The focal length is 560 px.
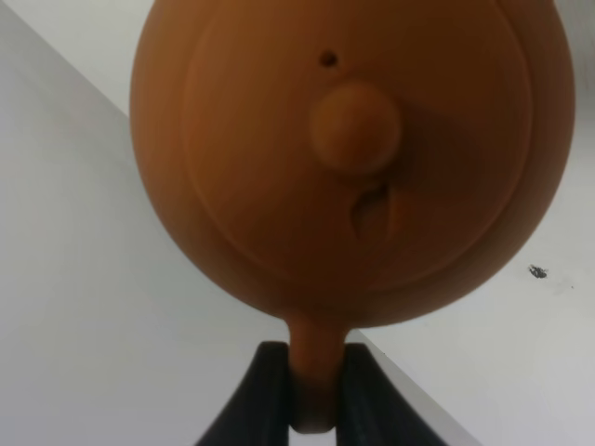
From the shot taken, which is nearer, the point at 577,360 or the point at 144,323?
the point at 577,360

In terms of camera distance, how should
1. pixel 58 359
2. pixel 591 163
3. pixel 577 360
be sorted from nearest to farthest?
pixel 591 163 < pixel 577 360 < pixel 58 359

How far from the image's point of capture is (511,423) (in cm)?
40.1

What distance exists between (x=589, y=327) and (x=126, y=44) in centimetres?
30.5

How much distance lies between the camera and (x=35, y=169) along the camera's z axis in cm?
43.7

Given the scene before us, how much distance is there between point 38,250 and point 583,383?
0.372 meters

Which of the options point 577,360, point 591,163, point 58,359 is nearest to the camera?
point 591,163

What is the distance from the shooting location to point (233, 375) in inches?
18.52

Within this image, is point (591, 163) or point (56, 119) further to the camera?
point (56, 119)

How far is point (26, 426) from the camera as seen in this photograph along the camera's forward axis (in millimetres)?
415

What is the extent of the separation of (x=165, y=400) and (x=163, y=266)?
0.106 m

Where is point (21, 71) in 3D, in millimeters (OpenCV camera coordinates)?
(-215, -116, 447)

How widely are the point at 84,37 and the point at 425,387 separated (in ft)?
1.240

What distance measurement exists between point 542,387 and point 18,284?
0.361 meters

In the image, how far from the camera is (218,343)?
0.470 m

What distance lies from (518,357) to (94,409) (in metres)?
0.309

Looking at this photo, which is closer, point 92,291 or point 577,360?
point 577,360

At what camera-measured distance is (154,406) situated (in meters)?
0.451

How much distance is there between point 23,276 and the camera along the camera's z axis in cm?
42.1

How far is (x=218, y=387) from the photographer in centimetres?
46.5

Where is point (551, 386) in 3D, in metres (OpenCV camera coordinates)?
(0.144, 0.094, 0.323)

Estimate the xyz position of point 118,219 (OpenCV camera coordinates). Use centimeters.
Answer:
(-14.4, 0.0, 45.9)

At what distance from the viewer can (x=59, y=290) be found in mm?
432
